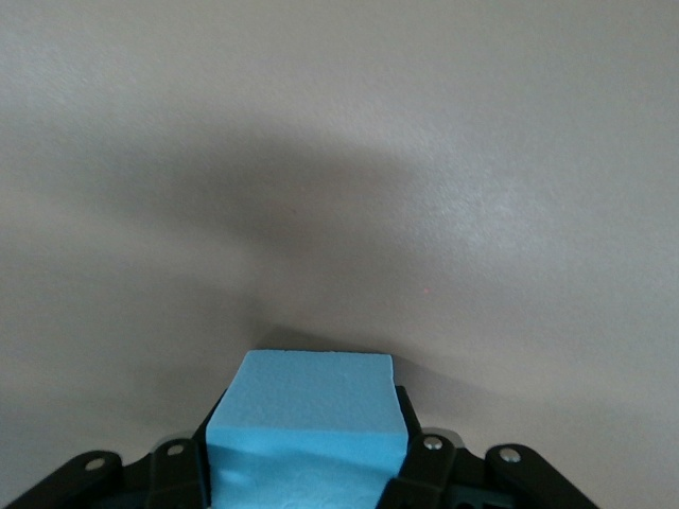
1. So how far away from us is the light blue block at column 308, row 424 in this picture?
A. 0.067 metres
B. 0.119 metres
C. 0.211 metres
B
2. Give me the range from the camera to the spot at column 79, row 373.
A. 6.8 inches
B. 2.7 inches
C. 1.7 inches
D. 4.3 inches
A
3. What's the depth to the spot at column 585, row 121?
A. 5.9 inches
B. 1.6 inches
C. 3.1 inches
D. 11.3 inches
A
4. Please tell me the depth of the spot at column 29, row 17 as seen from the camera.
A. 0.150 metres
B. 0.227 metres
A
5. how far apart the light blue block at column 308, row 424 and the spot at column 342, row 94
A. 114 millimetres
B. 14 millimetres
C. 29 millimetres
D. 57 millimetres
A
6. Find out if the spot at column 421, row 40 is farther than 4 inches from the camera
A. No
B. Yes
B
